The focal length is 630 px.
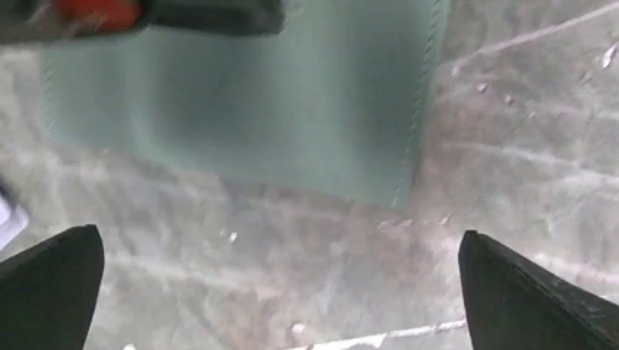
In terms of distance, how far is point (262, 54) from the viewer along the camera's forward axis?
0.177 meters

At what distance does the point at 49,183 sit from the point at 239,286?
70mm

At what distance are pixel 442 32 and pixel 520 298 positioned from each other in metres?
0.083

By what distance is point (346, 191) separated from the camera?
18.6cm

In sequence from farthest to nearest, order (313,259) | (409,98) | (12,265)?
(313,259)
(409,98)
(12,265)

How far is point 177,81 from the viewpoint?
184mm

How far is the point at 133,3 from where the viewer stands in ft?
0.218

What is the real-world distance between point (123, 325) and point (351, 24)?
0.126 metres

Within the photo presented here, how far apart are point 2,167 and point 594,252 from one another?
7.25 inches

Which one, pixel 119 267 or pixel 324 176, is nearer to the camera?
pixel 324 176

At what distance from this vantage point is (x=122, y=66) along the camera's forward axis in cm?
18.5

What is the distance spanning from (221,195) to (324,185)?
32 millimetres

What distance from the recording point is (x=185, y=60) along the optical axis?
0.181 metres

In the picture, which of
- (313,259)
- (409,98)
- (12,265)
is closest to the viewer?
(12,265)

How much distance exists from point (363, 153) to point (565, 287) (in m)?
0.084

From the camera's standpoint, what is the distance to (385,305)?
196mm

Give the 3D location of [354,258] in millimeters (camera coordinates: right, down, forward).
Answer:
(14, 25, 193)

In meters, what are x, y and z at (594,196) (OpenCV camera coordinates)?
(0.079, 0.006, 0.176)

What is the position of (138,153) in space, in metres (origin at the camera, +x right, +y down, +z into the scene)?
(-0.053, -0.007, 0.194)

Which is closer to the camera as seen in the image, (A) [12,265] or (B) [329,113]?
(A) [12,265]

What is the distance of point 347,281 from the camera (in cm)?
19.6

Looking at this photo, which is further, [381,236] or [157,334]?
[157,334]

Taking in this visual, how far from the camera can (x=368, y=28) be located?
0.559 feet
